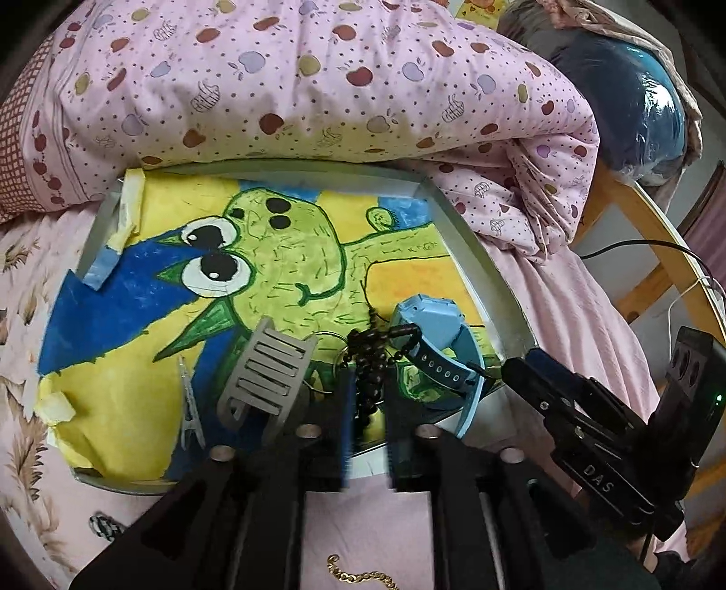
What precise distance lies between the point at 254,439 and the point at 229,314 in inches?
3.32

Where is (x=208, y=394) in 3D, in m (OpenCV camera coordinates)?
(-0.093, 0.052, 0.142)

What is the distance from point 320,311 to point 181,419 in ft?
0.400

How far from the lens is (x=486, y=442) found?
18.5 centimetres

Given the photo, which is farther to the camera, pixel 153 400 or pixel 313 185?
pixel 313 185

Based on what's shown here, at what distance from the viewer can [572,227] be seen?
302 millimetres

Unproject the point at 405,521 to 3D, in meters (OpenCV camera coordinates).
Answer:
(0.026, 0.134, 0.135)

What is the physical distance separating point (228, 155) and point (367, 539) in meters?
0.297

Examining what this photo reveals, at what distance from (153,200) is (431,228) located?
0.294 meters

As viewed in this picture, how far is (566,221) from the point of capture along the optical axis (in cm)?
29.9

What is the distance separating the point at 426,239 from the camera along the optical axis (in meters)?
0.294

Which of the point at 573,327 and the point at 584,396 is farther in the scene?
the point at 573,327

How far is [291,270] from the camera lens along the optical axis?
0.696 feet

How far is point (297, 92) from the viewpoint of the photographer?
0.493ft

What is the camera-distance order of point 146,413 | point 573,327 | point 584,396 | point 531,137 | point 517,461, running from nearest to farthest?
point 517,461, point 146,413, point 584,396, point 531,137, point 573,327

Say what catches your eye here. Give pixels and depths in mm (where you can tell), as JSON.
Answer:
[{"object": "gold chain", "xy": [359, 577]}, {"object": "grey hair clip", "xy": [268, 368], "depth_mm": 118}, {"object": "wooden rail", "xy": [635, 218]}, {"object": "shallow tray", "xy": [477, 272], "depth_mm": 272}, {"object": "rolled quilt", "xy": [318, 91], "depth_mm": 152}, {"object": "slim silver clip", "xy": [191, 409], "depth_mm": 129}]

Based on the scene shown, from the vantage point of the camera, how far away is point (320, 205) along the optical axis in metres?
0.263

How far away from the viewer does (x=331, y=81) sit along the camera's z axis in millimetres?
150
